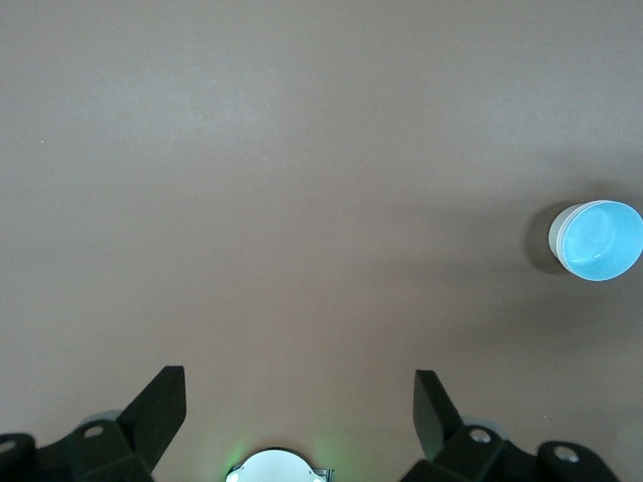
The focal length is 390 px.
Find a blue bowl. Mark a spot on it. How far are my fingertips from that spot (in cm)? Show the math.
Where the fingertips would meet: at (300, 392), depth ≈ 16.4 cm
Blue bowl: at (599, 240), depth ≈ 58.9 cm
Forward = object depth - fingertip depth = 58.9 - 16.4 = 42.5 cm
Right of the fingertips ≈ 43.0 cm
Down from the fingertips ≈ -7.0 cm
Straight-line distance = √(forward² + right² + down²) = √(42.5² + 43.0² + (-7.0)²) = 60.9 cm
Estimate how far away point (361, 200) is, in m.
0.607
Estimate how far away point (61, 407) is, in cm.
69.6
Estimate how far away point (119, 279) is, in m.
0.641
